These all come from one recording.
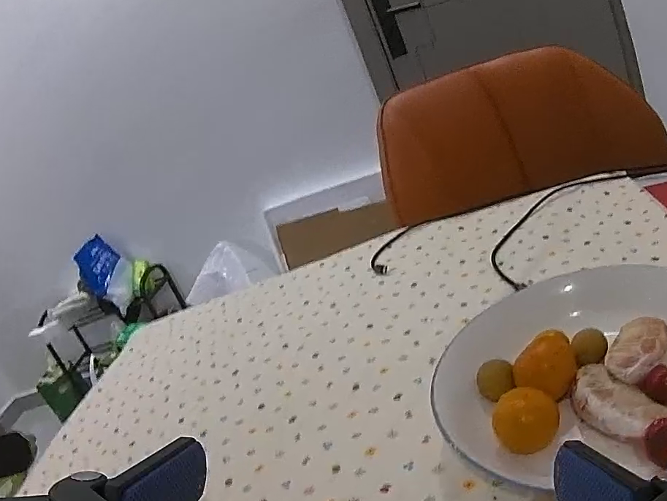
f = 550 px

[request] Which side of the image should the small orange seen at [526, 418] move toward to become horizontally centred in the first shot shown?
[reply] Left.
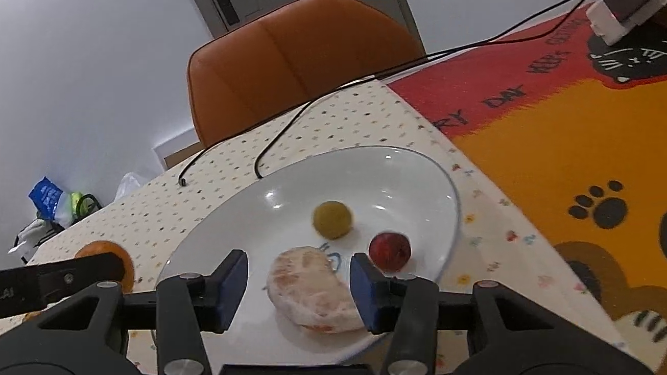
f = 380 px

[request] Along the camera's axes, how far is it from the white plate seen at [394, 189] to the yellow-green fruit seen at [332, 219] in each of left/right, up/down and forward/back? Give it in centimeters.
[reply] Left 4.4 cm, then down 2.0 cm, then back 0.1 cm.
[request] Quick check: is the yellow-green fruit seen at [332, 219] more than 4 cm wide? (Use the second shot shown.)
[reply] No.
